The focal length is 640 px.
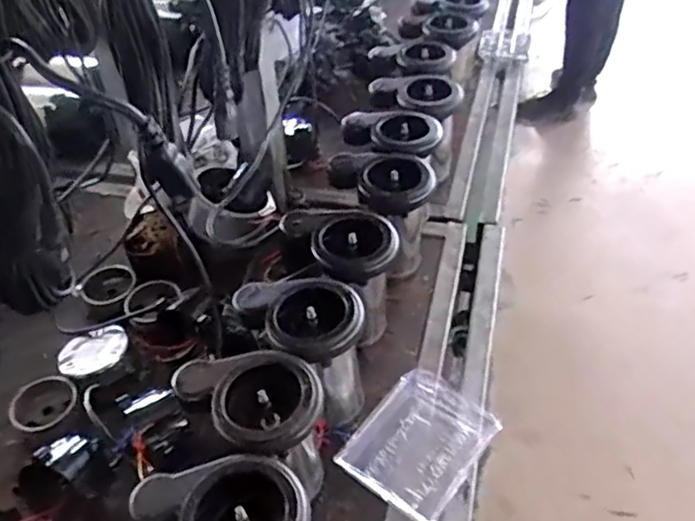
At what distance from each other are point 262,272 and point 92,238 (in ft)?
1.225

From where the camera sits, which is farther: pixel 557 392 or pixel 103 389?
pixel 557 392

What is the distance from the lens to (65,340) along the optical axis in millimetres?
991

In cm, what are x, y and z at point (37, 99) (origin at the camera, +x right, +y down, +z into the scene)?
(-64.7, -33.5, 133.6)

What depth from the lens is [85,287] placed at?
1.056m

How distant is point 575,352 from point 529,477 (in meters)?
0.420

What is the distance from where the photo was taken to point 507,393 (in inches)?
70.99

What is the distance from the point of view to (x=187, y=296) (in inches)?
35.81

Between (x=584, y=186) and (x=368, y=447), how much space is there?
81.20 inches

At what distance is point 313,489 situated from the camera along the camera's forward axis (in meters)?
0.778

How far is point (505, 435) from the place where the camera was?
5.771 feet

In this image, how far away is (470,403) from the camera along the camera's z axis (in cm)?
86.3

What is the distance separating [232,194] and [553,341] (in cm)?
124.1

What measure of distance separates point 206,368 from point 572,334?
1.541 metres

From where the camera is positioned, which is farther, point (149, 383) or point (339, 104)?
point (339, 104)

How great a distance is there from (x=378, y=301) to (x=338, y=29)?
979 mm

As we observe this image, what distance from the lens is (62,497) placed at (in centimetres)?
76.9

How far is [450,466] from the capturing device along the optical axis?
31.66 inches

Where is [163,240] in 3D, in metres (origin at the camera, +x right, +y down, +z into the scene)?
(-0.311, -0.034, 1.081)

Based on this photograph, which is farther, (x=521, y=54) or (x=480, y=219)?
(x=521, y=54)

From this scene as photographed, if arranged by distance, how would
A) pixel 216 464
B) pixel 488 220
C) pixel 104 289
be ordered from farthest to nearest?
pixel 488 220 → pixel 104 289 → pixel 216 464

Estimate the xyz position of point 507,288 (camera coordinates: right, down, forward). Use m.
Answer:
(0.521, 0.092, 2.078)

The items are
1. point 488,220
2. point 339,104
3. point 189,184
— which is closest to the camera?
point 189,184
